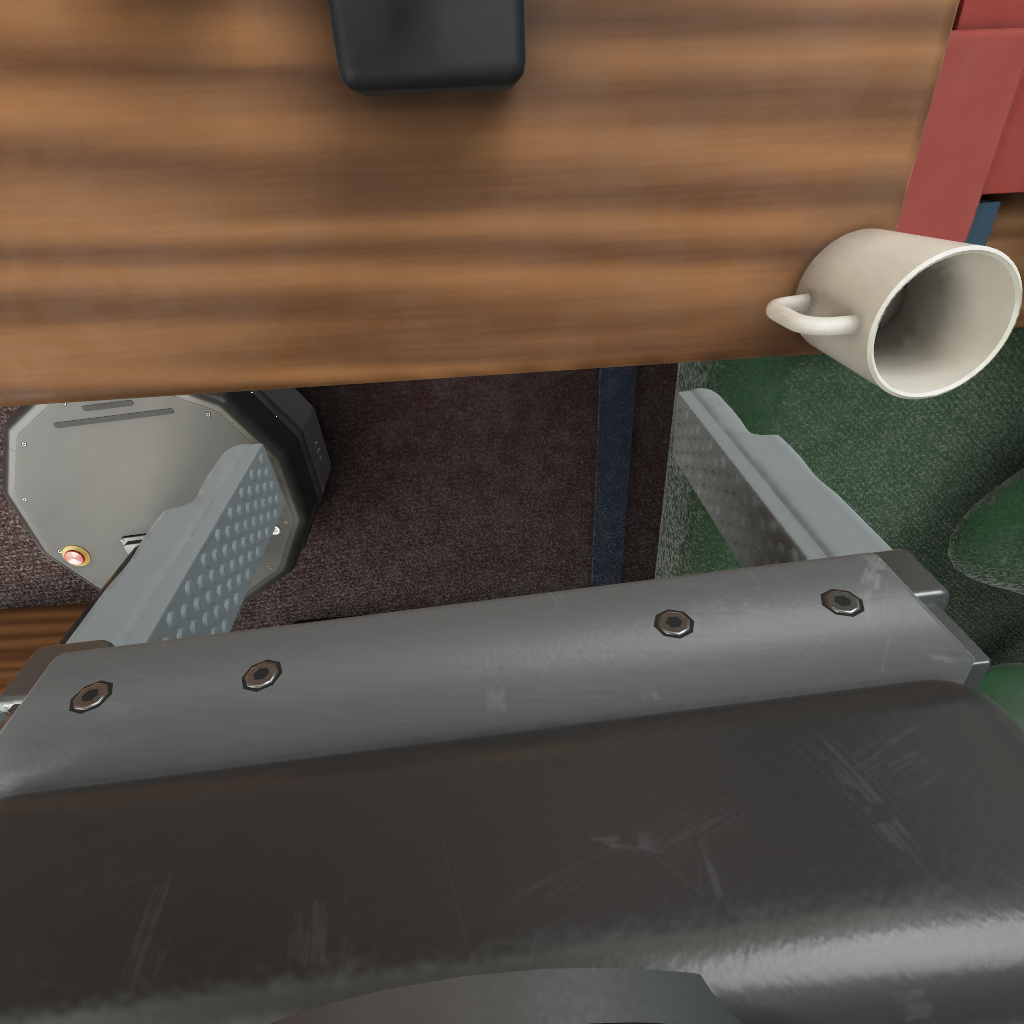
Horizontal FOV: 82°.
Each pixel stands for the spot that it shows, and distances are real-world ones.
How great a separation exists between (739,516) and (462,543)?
4.408 ft

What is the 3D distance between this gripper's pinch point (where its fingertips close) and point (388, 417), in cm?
114.7

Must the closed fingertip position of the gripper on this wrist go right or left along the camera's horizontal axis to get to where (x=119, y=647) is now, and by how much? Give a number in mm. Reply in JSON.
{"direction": "left", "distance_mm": 42}

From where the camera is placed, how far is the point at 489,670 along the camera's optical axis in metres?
0.069

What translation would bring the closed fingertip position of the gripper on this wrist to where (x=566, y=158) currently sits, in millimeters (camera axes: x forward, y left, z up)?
(214, -45, 209)

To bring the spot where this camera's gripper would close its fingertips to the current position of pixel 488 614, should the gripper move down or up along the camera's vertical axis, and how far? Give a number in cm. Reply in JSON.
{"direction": "down", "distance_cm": 3.1}

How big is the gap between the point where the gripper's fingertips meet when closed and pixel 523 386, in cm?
111.8

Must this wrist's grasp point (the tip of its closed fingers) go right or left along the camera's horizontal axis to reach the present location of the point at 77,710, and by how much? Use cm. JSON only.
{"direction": "left", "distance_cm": 4.1}

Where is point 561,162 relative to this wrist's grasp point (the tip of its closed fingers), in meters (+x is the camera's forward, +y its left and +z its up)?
(0.215, -0.042, 0.207)

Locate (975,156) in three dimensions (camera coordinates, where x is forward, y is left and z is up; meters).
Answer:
(0.647, -0.509, 0.390)

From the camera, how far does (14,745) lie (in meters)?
0.067

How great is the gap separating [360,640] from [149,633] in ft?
0.160

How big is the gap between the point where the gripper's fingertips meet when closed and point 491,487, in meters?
1.215

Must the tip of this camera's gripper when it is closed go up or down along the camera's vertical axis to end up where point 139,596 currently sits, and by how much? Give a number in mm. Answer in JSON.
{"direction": "down", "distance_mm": 33}

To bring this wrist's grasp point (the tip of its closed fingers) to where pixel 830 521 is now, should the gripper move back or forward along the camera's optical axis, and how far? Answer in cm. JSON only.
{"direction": "back", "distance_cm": 5.8}

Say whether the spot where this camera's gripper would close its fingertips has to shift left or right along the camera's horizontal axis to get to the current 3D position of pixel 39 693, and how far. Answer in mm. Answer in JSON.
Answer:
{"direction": "left", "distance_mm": 48}

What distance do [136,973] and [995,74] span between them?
0.913m

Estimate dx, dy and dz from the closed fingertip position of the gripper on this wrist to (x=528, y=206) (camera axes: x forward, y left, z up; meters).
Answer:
(0.227, -0.021, 0.185)

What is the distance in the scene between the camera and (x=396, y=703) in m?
0.066

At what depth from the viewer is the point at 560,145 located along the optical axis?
14.68 inches
